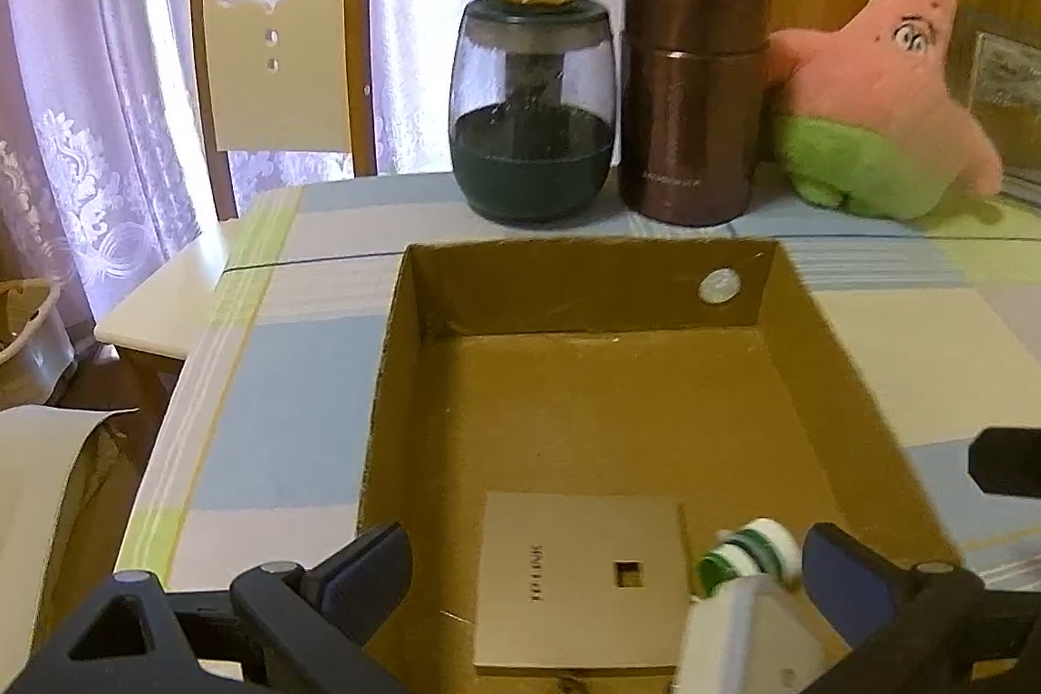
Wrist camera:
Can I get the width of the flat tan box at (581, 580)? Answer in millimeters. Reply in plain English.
A grasp on the flat tan box at (581, 580) requires a jaw opening of about 87 mm.
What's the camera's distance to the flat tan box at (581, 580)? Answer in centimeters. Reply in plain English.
The depth of the flat tan box at (581, 580) is 27.1 cm.
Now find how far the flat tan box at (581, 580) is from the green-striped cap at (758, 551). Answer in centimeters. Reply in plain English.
The green-striped cap at (758, 551) and the flat tan box at (581, 580) sit about 7.4 cm from each other.
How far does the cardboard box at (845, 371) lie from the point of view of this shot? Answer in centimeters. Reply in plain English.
In this image, the depth of the cardboard box at (845, 371) is roughly 31.0 cm.
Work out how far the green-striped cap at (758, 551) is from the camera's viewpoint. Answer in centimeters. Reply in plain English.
The distance between the lens and the green-striped cap at (758, 551) is 26.0 cm.
